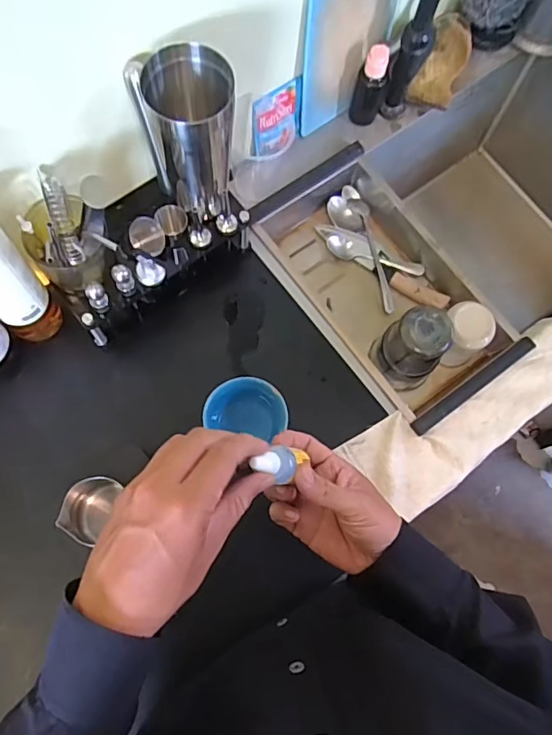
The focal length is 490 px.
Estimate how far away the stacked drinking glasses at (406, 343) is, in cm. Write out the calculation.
Endpoints: (446, 312), (386, 379)
Actual size ≈ 11.7 cm
Size in the image = √((446 − 386)² + (379 − 312)²) = 90 px
Depth = focal length × actual size / size in the image = 490 × 11.7 / 90 = 63.7 cm
